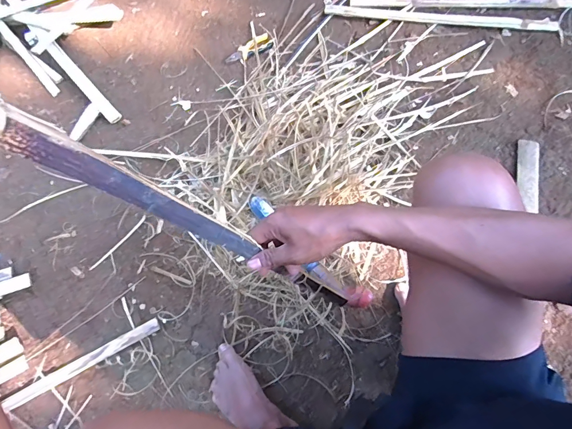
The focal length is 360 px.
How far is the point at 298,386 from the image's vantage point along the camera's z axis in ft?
2.268

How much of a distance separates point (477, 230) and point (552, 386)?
0.229 m

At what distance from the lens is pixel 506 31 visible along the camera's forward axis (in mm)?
987

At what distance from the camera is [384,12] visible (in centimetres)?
105.1

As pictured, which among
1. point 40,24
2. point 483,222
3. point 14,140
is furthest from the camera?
point 40,24

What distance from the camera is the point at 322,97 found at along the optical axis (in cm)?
89.2

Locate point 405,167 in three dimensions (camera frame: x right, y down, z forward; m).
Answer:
(0.283, -0.111, 0.855)

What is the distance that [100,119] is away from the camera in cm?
96.7

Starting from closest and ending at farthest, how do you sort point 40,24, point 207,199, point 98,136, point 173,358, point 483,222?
1. point 483,222
2. point 173,358
3. point 207,199
4. point 98,136
5. point 40,24

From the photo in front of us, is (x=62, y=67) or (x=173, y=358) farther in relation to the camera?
(x=62, y=67)

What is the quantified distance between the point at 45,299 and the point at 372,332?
722mm

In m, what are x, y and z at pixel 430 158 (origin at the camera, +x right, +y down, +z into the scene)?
(0.349, -0.135, 0.876)

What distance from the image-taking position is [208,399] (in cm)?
69.1

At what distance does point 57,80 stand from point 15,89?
12.8cm

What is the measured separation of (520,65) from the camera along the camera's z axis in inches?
37.53

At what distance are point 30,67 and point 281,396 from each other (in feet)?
3.661

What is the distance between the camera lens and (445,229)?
351 millimetres

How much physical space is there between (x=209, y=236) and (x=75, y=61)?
100.5 centimetres

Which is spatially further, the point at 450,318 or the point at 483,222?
the point at 450,318

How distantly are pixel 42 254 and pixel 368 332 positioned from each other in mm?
760

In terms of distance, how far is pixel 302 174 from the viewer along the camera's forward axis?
0.811m

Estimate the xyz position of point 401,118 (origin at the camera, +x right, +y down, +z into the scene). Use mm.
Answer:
(284, -236, 890)
